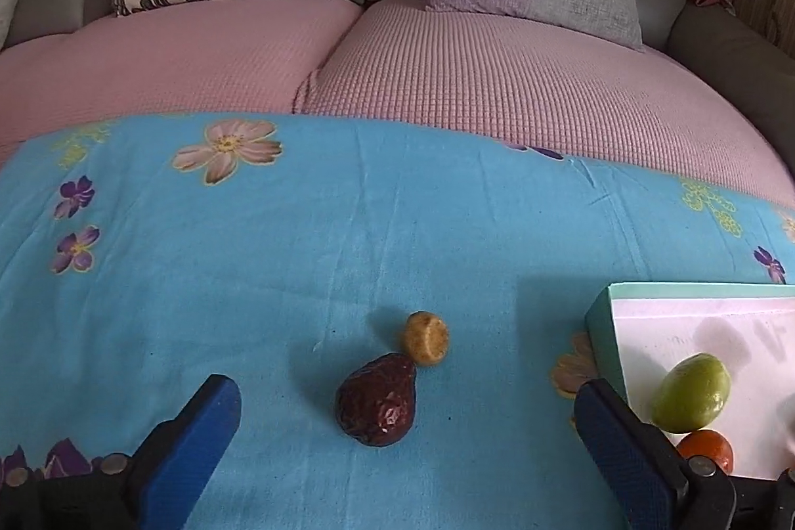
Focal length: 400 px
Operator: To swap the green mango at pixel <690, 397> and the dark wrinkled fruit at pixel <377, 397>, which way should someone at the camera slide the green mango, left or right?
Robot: left
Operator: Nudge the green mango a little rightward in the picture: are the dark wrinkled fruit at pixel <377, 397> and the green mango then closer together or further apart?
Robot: further apart
